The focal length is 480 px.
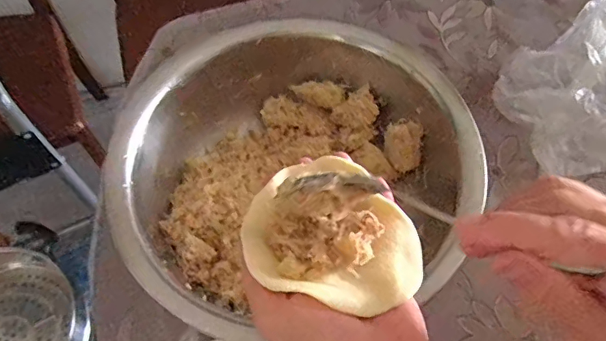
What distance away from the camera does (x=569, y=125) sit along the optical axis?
521 mm

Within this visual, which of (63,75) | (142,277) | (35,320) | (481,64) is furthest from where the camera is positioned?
(63,75)

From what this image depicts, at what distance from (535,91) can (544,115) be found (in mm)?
30

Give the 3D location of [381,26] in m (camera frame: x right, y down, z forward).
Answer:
(0.109, -0.199, 0.656)

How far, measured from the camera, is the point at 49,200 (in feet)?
4.248

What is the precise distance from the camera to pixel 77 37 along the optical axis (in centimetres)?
125.4

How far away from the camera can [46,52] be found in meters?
1.236

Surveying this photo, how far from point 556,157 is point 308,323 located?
0.395 metres

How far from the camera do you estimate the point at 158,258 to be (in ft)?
1.278

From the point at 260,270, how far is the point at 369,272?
0.065 m

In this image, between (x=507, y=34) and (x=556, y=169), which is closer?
(x=556, y=169)

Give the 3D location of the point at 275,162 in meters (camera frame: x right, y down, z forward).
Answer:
(-0.028, -0.008, 0.484)

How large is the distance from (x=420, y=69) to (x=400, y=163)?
0.098m

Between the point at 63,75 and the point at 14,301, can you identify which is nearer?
the point at 14,301

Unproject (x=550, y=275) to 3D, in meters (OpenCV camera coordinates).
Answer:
(0.107, 0.045, 0.203)

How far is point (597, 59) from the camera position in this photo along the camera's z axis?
0.519m

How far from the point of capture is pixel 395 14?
66.3 cm

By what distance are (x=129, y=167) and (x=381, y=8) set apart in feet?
1.388

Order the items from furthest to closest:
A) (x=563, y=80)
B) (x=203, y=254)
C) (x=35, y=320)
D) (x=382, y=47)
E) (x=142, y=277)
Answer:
(x=35, y=320)
(x=563, y=80)
(x=382, y=47)
(x=203, y=254)
(x=142, y=277)

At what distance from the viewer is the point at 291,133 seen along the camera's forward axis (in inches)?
21.21

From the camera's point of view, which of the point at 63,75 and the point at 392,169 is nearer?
the point at 392,169

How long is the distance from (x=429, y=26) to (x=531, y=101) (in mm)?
187

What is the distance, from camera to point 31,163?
4.143 feet
